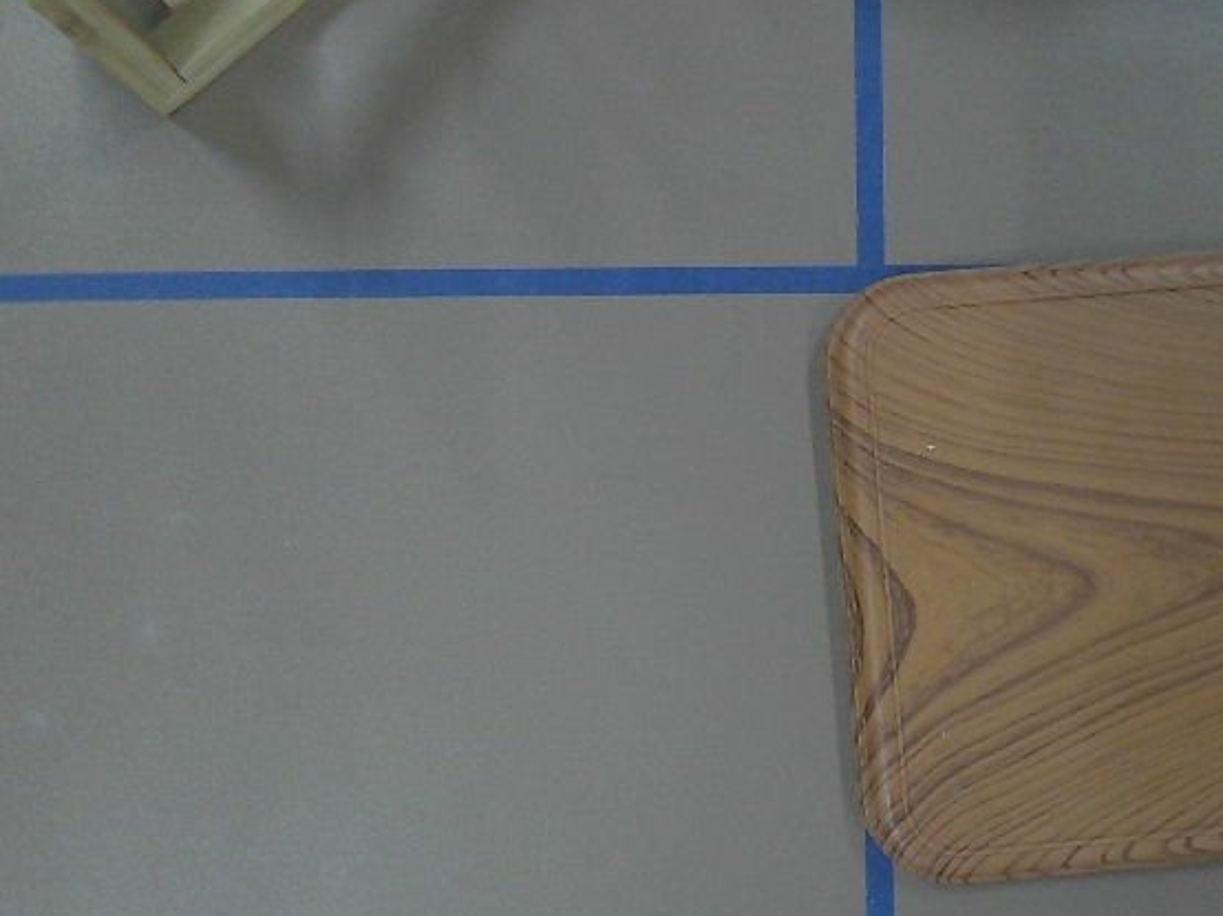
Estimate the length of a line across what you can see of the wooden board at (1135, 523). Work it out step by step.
Real size ≈ 21.1 cm
Edges: (1116, 263), (1160, 862)
Size in the image = √((1160 − 1116)² + (862 − 263)²) = 601 px
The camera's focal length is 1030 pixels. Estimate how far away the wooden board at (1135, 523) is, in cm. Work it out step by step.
Distance from the camera = focal length × real size / size in the image = 1030 × 21.1 / 601 = 36.2 cm
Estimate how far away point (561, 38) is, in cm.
37.2
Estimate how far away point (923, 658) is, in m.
0.359
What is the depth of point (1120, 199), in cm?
37.4
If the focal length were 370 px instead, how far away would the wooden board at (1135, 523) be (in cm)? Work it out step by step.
Distance from the camera = focal length × real size / size in the image = 370 × 21.1 / 601 = 13.0 cm
